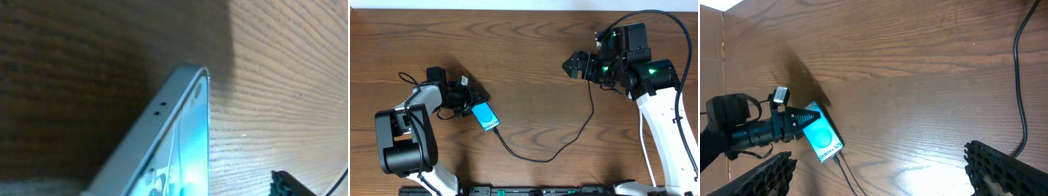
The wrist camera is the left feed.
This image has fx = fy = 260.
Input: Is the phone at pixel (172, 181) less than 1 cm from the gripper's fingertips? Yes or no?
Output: No
